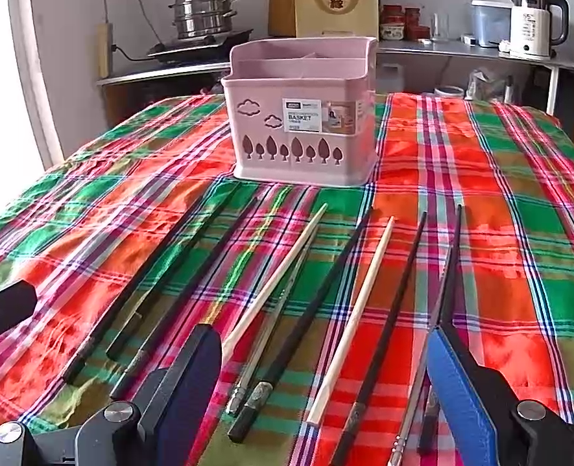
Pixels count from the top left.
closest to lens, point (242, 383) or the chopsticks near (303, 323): Point (242, 383).
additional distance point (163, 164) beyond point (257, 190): 3.0 inches.
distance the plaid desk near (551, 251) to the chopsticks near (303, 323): 8.1 inches.
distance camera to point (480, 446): 2.6 inches.
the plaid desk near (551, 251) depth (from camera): 10.6 inches.
